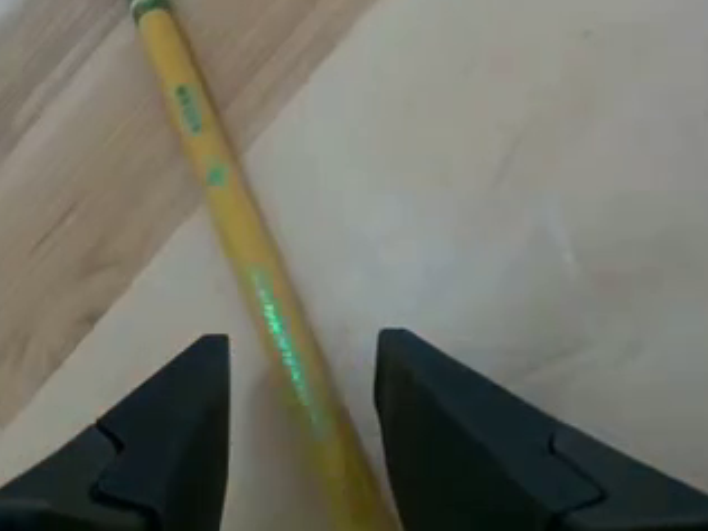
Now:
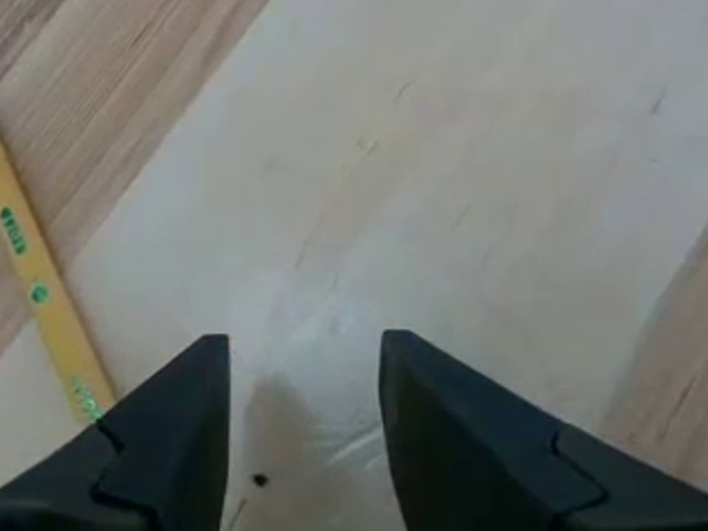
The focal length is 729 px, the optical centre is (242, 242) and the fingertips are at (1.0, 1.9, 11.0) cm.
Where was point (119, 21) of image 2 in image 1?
out of view
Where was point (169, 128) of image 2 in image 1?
[360, 14]
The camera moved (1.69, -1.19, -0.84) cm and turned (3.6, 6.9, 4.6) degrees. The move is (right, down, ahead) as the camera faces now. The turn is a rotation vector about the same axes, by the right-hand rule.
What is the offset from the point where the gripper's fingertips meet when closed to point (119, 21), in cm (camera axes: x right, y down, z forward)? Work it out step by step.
Match in image 1: out of view, so can't triangulate
Depth by eye ≈ 15.8 cm
Right of the camera = (x - centre x) · depth / focal length = (119 - 242) · 15.8 / 729 = -2.7 cm
Down from the camera = (y - centre y) · depth / focal length = (21 - 242) · 15.8 / 729 = -4.8 cm
Offset = (right, down, depth) - fingertips = (-2.7, -4.8, 15.8) - (1.0, 1.9, 11.0) = (-3.7, -6.7, 4.8) cm
Would the fingertips close on that exact spot? no
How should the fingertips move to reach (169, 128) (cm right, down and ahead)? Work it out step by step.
Match in image 1: (360, 14)
Lens distortion: small
With the camera's turn undone = (360, 14) rotated by (-3.6, -6.9, -4.6) degrees = (254, 61)
Disparity in x = 254 - 169 = 85 px
Pixels from centre = 254 - 242 = 12 px
Depth = (focal length · move right - pixels from centre · move ahead) / disparity = (729 · 1.69 - 12 · (-0.84)) / 85 = (1232.01 - (-10.08)) / 85 = 1242.09 / 85 = 14.6 cm
Right of the camera = (x - centre x) · depth / focal length = (169 - 242) · 14.6 / 729 = -1.5 cm
Down from the camera = (y - centre y) · depth / focal length = (128 - 242) · 14.6 / 729 = -2.3 cm
Offset = (right, down, depth) - fingertips = (-1.5, -2.3, 14.6) - (1.0, 1.9, 11.0) = (-2.5, -4.2, 3.6) cm
Would the fingertips close on that exact spot? no
